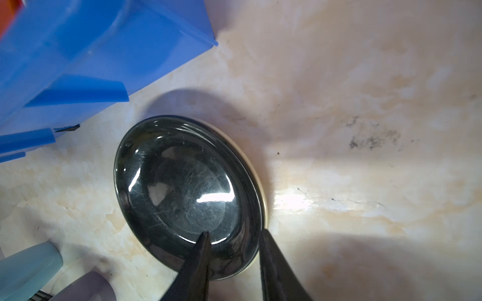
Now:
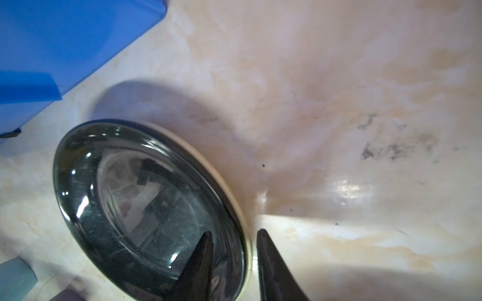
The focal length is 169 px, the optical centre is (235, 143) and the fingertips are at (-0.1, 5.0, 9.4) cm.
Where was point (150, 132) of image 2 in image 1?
[200, 124]
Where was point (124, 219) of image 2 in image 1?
[163, 198]
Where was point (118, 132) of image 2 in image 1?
[176, 125]
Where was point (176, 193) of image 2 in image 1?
[209, 174]
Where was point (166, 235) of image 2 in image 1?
[196, 210]
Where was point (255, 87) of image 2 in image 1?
[274, 96]
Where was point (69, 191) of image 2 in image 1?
[125, 171]
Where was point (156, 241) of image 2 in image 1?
[187, 217]
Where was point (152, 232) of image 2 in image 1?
[185, 209]
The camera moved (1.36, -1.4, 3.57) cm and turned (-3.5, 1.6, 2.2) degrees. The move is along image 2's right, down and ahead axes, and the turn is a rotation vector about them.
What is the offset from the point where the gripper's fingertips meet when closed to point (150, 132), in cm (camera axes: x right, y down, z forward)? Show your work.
Match in image 1: (200, 124)
Lens distortion: small
Without the rotation = (200, 124) rotated by (3.5, -1.6, -2.2) degrees = (194, 115)
Disparity in x = 194 - 150 = 44 px
Pixels from centre = 194 - 235 = -41 px
Depth = (focal length * move right - pixels from centre * move ahead) / disparity = (169 * 1.36 - (-41) * 3.57) / 44 = (229.84 - (-146.37)) / 44 = 376.21 / 44 = 8.6 cm
Right of the camera = (x - centre x) * depth / focal length = (150 - 235) * 8.6 / 169 = -4.3 cm
Down from the camera = (y - centre y) * depth / focal length = (132 - 143) * 8.6 / 169 = -0.6 cm
From the fingertips = (right, down, depth) - fingertips = (-4.3, -0.6, 8.6) - (-0.1, 5.0, 9.4) = (-4.2, -5.6, -0.8) cm
Between the fingers? no
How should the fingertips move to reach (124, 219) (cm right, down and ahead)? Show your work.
Match in image 1: (163, 198)
Lens distortion: small
Without the rotation = (163, 198) rotated by (3.5, -1.6, -2.2) degrees = (161, 190)
Disparity in x = 161 - 124 = 37 px
Pixels from centre = 161 - 235 = -74 px
Depth = (focal length * move right - pixels from centre * move ahead) / disparity = (169 * 1.36 - (-74) * 3.57) / 37 = (229.84 - (-264.18)) / 37 = 494.02 / 37 = 13.4 cm
Right of the camera ≈ -8.8 cm
Down from the camera ≈ 5.7 cm
From the fingertips = (right, down, depth) - fingertips = (-8.8, 5.7, 13.4) - (-0.1, 5.0, 9.4) = (-8.7, 0.7, 4.0) cm
Between the fingers? no
